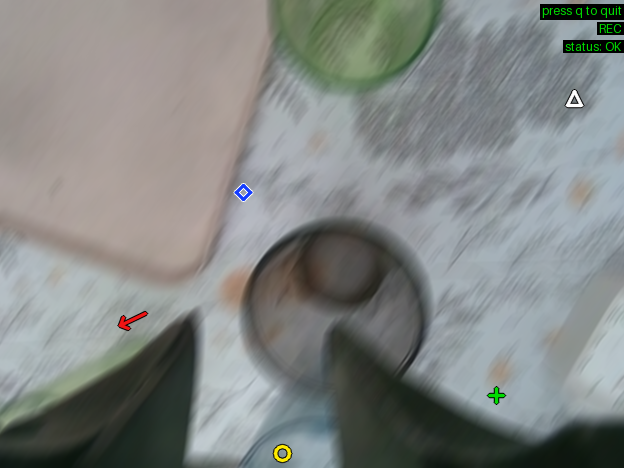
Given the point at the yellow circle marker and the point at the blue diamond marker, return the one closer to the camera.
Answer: point at the yellow circle marker
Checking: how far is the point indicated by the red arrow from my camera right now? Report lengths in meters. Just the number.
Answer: 0.40
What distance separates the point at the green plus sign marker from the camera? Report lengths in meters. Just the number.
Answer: 0.39
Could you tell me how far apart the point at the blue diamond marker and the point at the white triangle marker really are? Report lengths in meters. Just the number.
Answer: 0.22
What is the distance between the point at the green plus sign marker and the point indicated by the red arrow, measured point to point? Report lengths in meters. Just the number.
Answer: 0.28
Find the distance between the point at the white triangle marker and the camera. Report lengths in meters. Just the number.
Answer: 0.36
